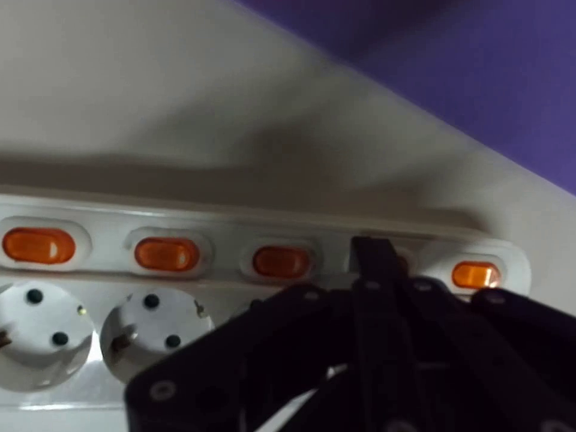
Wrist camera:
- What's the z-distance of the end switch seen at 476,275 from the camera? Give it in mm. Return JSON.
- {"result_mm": 185}
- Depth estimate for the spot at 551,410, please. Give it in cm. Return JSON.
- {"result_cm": 7.2}
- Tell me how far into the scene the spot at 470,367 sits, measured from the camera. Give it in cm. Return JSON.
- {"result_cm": 8.7}
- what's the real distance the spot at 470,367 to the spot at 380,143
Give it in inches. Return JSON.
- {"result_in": 5.4}
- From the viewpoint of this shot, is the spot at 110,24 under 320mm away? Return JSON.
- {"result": true}
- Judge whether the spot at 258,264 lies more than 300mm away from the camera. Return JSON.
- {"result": false}
